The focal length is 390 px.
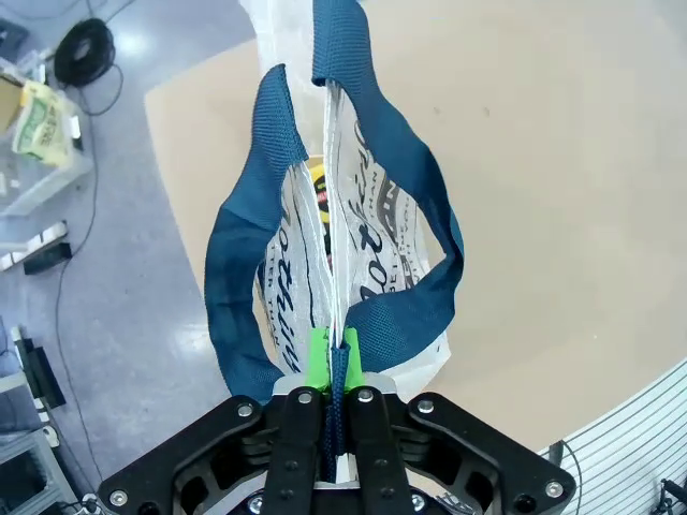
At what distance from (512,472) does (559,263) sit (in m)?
0.381

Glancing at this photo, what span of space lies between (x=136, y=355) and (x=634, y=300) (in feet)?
4.723

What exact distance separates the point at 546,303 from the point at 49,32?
2094 mm

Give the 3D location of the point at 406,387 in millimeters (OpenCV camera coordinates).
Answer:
(68, 135, 401)

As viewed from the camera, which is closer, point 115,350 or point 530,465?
point 530,465

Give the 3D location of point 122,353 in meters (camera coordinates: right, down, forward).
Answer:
(-0.815, 0.336, 1.255)

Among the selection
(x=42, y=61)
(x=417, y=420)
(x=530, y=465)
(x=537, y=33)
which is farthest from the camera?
(x=42, y=61)

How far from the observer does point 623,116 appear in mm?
383

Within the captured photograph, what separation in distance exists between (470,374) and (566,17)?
478 millimetres

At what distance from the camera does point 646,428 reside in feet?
1.718

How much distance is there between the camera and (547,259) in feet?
1.291

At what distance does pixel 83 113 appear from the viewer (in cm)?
121.2

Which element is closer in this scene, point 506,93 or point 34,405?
point 506,93

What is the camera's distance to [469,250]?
398 mm

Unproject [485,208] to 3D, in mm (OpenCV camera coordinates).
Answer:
(153, -58, 396)

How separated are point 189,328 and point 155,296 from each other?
0.169 metres

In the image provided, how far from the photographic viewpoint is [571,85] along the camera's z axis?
387 millimetres

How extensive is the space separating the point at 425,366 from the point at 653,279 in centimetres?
32.3

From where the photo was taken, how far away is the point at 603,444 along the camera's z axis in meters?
0.528

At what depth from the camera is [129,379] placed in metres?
1.256

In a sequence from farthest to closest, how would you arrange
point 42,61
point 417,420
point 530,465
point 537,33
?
point 42,61 > point 537,33 > point 417,420 > point 530,465

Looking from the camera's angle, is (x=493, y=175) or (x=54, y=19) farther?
(x=54, y=19)

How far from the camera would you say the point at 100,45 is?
3.900 ft
